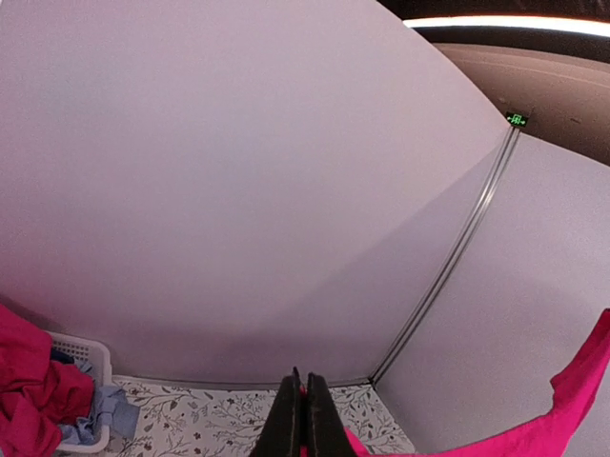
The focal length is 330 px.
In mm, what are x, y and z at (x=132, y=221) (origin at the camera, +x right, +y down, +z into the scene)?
(-298, -5, 518)

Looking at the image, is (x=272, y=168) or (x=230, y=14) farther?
(x=272, y=168)

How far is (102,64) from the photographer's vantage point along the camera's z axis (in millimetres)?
391

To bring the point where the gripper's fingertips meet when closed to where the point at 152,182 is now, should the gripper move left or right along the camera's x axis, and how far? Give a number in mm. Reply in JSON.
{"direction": "left", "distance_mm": 252}

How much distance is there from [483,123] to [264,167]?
23.24 inches

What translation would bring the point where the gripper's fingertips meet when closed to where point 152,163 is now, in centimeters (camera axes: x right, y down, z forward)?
(-24.7, -15.2, 39.9)

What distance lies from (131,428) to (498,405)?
858 millimetres

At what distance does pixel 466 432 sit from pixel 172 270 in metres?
0.868

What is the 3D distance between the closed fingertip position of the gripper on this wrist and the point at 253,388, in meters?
0.808

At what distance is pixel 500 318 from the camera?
730mm

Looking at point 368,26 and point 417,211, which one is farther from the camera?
point 417,211

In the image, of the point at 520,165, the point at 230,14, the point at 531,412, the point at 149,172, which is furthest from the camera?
the point at 520,165

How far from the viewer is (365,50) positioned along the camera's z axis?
1.771ft

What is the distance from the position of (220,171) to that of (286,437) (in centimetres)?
52.2

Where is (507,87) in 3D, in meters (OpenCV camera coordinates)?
(1.747, -1.167, 2.219)

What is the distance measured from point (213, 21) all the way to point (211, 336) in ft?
2.084

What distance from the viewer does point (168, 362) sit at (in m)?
0.678

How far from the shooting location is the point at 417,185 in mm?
731

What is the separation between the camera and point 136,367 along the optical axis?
0.651 metres

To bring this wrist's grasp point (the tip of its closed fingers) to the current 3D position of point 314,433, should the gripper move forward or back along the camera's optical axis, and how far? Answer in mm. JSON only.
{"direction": "back", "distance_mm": 31}

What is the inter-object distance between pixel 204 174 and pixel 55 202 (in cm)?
27.4

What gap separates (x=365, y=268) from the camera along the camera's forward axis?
2.560 ft

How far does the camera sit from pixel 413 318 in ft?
3.158

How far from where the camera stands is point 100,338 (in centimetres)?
58.3

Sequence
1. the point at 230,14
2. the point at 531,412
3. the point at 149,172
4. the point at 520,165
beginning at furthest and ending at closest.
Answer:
the point at 520,165 > the point at 531,412 > the point at 149,172 > the point at 230,14

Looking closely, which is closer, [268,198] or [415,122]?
[268,198]

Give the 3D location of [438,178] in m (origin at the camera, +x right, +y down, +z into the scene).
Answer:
(0.338, -0.113, 0.750)
